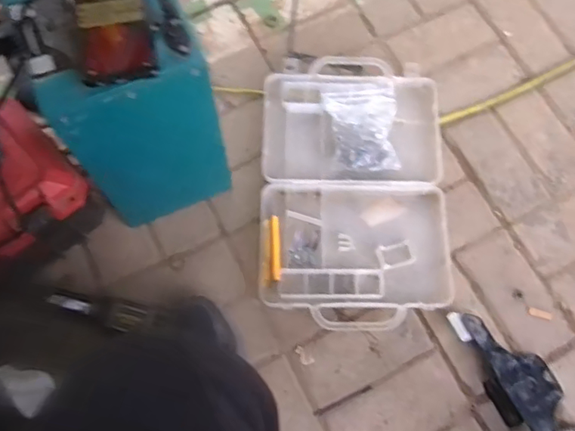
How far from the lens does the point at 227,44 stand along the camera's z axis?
94.1cm

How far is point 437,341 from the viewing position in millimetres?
771

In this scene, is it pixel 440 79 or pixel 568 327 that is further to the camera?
pixel 440 79

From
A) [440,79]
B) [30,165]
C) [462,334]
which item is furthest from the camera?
[440,79]

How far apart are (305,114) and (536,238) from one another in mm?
412

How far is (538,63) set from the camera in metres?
0.93

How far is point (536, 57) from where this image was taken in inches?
36.90

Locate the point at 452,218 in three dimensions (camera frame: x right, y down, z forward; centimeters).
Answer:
(26.9, 0.7, 86.0)

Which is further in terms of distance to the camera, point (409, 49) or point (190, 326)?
point (409, 49)

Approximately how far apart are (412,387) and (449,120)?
434 mm

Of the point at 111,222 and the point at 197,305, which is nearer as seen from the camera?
the point at 197,305

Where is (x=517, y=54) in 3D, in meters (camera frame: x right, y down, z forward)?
(0.407, -0.283, 0.940)

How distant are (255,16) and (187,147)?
39.2 cm

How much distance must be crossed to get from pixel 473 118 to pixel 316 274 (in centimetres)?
37.8

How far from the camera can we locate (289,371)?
76.1 centimetres

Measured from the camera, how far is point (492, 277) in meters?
0.81

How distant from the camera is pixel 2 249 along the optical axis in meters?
0.67

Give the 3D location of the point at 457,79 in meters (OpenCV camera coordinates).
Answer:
(0.295, -0.234, 0.924)

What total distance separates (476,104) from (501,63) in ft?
0.35

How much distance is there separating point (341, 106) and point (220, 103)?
0.658ft

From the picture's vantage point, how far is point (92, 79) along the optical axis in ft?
1.72

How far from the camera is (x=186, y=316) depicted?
2.418 ft

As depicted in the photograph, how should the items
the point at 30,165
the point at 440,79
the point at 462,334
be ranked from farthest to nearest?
the point at 440,79
the point at 462,334
the point at 30,165
